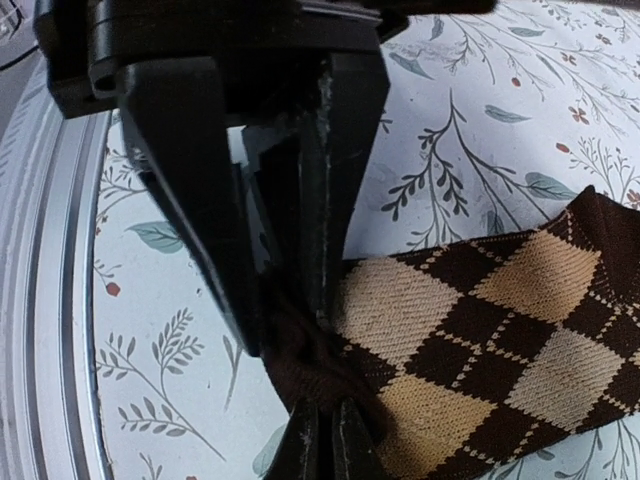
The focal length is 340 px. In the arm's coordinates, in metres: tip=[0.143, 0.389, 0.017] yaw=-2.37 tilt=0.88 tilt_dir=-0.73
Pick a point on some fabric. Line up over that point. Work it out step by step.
Fabric: pixel (496, 344)
Where the gripper would land: (326, 412)
Offset right in the picture ≈ 0.056 m
Offset up in the picture ≈ 0.016 m
Picture right, in the arm's axes = (cos(yaw), sin(yaw)) = (cos(-2.37), sin(-2.37)) = (-0.717, -0.697)
Picture up, in the arm's axes = (-sin(yaw), cos(yaw)) = (0.697, -0.717)
Move = offset right · picture right + offset up · picture up = 0.056 · (-0.717, -0.697) + 0.016 · (0.697, -0.717) = (-0.029, -0.051) m
Target = tip + move = (0.143, 0.389) + (-0.029, -0.051) = (0.114, 0.338) m
Distance to move = √((-0.029)² + (-0.051)²) = 0.059 m
Already lined up (within 0.02 m)? 0.059 ≥ 0.02, so no
